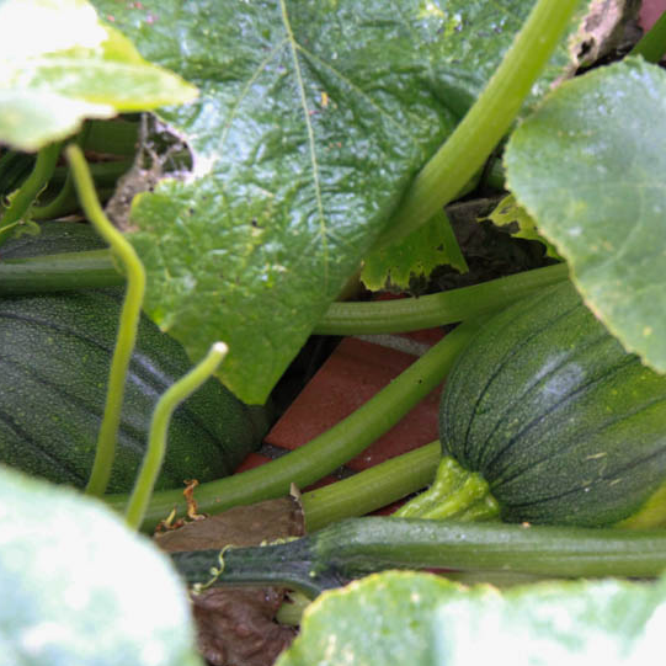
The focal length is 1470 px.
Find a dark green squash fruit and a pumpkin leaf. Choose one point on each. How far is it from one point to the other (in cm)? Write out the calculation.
Dark green squash fruit: pixel (68, 389), depth ~ 80.4 cm
Pumpkin leaf: pixel (413, 256), depth ~ 85.2 cm
Difference in the image plane ~ 20.2 cm
Depth difference = 85.2 - 80.4 = 4.8 cm
Total distance = sqrt(difference in the image plane**2 + depth difference**2) = sqrt(20.2**2 + 4.8**2) = 20.8 cm
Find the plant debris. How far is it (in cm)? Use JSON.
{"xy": [239, 607], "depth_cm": 75.3}
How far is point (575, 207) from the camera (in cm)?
59.7
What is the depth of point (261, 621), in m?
0.758
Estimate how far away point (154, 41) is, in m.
0.642
